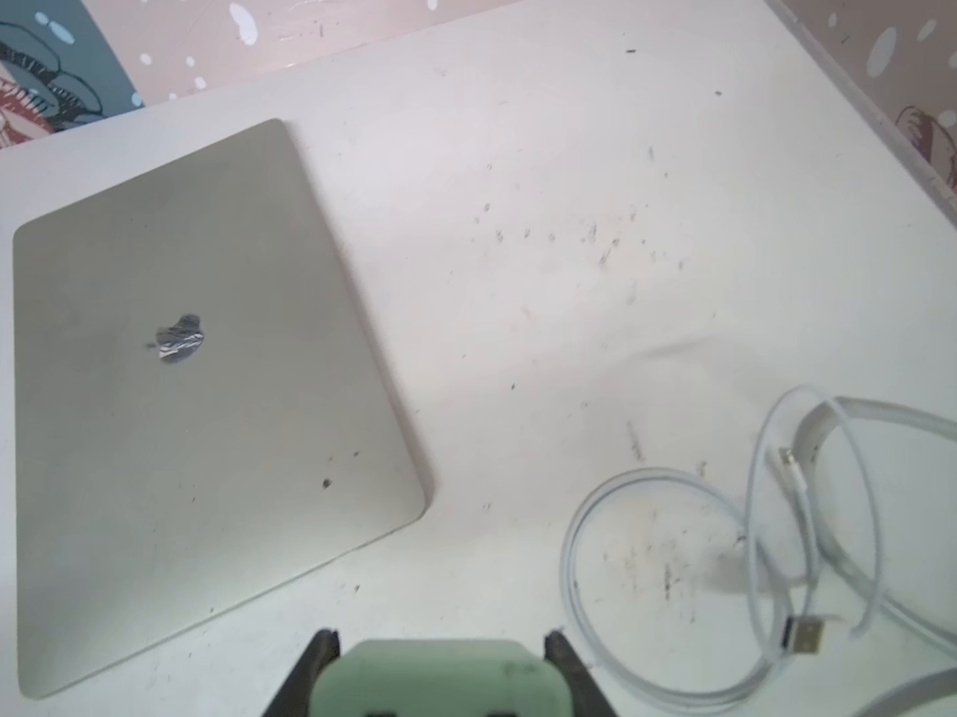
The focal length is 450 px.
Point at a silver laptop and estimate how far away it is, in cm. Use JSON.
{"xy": [207, 417], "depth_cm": 25.9}
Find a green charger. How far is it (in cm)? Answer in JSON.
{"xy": [436, 702], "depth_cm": 6.4}
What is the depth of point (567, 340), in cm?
26.6
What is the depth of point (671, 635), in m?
0.21
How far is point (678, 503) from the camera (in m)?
0.23
